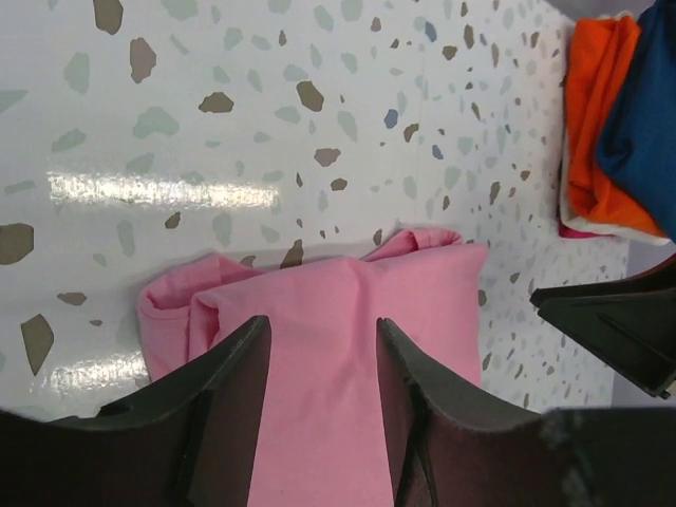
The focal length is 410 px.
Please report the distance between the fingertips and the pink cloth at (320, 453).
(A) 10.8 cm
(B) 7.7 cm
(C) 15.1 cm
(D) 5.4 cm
C

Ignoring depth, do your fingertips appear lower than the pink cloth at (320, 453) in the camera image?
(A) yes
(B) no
B

